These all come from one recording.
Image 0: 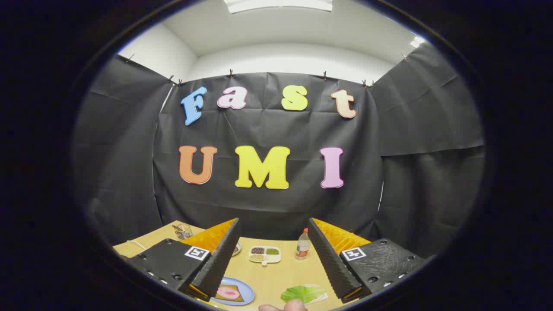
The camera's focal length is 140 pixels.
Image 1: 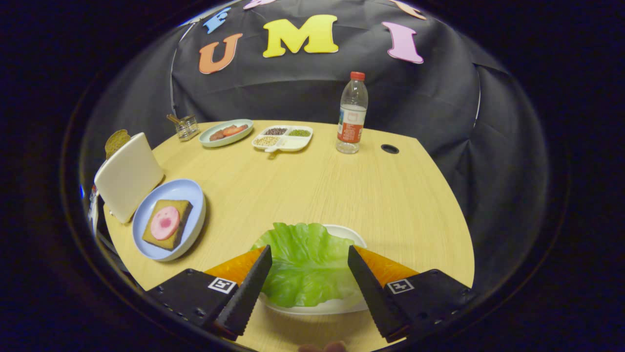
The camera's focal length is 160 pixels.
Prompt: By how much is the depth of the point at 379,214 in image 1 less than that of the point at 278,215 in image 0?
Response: 0.61m.

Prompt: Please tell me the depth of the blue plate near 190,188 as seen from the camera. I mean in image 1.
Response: 0.24m.

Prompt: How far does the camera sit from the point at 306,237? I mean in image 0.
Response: 0.50m.

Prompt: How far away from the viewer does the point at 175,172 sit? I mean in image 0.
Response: 0.83m.

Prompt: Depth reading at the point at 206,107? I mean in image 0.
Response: 0.91m.

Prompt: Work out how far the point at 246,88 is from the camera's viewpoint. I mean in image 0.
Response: 0.94m.

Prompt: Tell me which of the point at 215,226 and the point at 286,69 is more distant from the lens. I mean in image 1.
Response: The point at 286,69.

